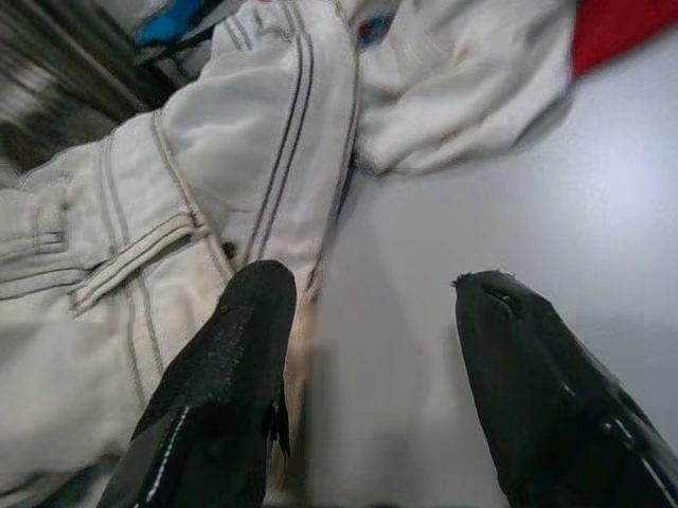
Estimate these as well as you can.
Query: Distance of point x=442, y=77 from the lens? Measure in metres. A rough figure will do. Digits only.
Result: 0.19
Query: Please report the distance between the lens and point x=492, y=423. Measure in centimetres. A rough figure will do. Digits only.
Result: 8
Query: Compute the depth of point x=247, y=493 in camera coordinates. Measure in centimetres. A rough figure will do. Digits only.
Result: 7
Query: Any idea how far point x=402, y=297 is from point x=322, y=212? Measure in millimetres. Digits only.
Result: 49
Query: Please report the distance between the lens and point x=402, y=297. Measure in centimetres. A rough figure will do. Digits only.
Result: 16
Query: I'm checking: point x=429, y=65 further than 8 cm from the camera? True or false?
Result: True.
